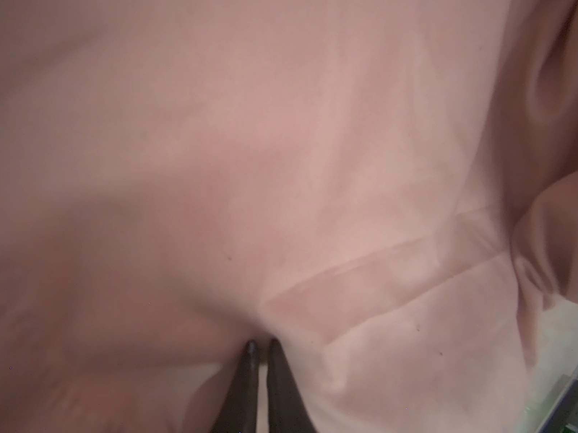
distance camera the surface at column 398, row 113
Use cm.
11 centimetres
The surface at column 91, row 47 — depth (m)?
0.06 metres
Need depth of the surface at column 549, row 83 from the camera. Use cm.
15 centimetres
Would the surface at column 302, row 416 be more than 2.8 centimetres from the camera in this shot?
yep
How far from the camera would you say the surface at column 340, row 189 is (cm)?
10 centimetres
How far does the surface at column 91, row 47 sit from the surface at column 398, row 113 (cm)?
11 centimetres
